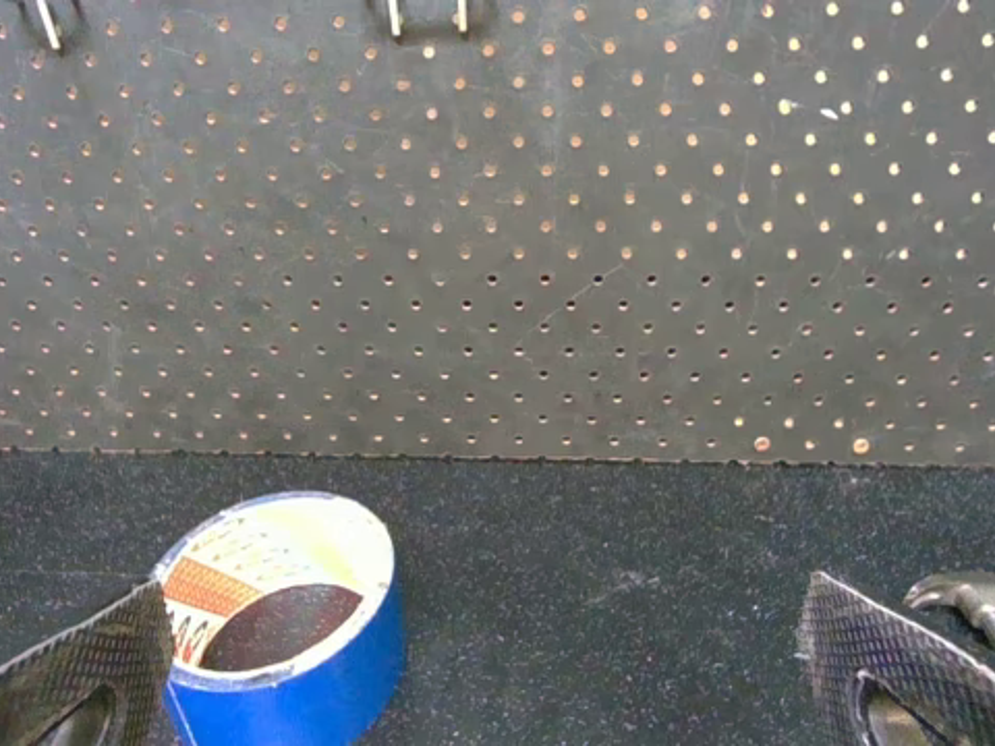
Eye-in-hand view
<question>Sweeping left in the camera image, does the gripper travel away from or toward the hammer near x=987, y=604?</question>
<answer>away from</answer>
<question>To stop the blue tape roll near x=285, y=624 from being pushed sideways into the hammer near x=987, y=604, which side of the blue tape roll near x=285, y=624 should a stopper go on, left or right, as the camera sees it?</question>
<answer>right</answer>
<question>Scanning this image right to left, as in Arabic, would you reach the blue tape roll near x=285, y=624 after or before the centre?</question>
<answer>after</answer>
